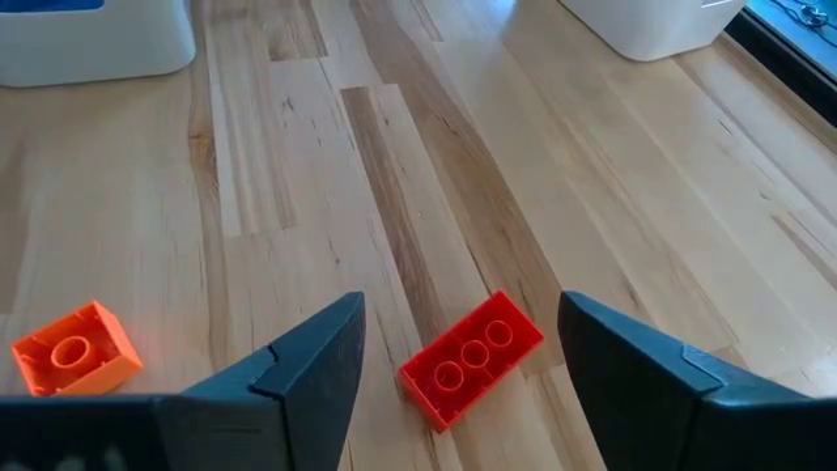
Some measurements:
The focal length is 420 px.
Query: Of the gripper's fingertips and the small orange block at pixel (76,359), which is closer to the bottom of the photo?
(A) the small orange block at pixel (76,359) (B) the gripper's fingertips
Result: (A) the small orange block at pixel (76,359)
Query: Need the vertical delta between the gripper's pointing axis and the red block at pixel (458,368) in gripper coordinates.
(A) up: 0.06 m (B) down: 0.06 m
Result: (B) down: 0.06 m
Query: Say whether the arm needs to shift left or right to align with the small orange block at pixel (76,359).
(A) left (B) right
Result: (A) left
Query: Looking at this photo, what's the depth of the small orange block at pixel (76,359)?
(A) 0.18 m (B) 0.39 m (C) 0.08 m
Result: (A) 0.18 m
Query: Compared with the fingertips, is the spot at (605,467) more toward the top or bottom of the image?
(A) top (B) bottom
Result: (B) bottom
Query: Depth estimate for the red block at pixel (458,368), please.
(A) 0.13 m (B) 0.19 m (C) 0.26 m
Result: (B) 0.19 m
